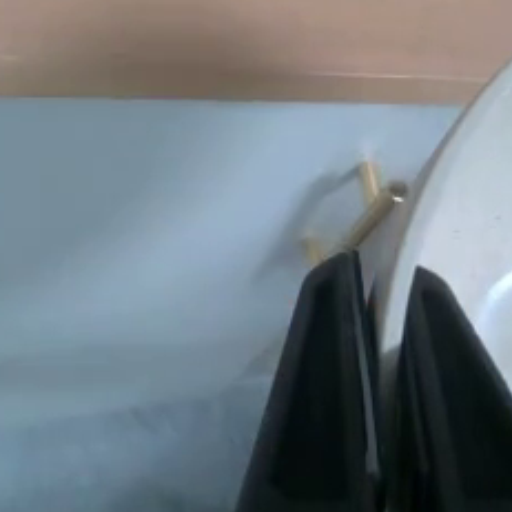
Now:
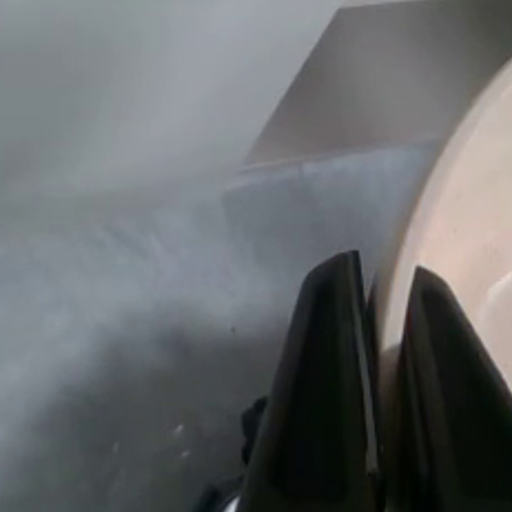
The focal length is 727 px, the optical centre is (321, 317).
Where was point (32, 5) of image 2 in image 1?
[134, 322]
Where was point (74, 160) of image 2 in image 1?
[127, 380]
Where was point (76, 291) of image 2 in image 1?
[102, 458]
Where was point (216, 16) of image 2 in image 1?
[234, 322]
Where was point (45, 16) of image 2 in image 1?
[139, 326]
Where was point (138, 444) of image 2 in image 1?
out of view
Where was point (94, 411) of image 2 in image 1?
out of view
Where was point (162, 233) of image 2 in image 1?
[173, 418]
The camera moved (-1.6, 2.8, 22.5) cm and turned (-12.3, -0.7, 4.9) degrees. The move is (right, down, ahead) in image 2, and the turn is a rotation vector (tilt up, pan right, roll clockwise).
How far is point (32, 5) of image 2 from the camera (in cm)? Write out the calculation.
In image 1: (134, 322)
Lens distortion: small
Without the rotation = (134, 322) rotated by (12.3, 0.7, -4.9) degrees = (134, 180)
Disparity in y = 180 - 5 = 175 px
Pixels from centre = 180 - 317 = -137 px
Depth = (focal length * move down - pixels from centre * move ahead) / disparity = (727 * 2.8 - (-137) * 22.5) / 175 = (2035.6 - (-3082.5)) / 175 = 5118.1 / 175 = 29.2 cm
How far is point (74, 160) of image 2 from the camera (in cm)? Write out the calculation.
In image 1: (127, 380)
Lens distortion: small
Without the rotation = (127, 380) rotated by (12.3, 0.7, -4.9) degrees = (135, 240)
Disparity in y = 240 - 160 = 80 px
Pixels from centre = 240 - 317 = -77 px
Depth = (focal length * move down - pixels from centre * move ahead) / disparity = (727 * 2.8 - (-77) * 22.5) / 80 = (2035.6 - (-1732.5)) / 80 = 3768.1 / 80 = 47.1 cm
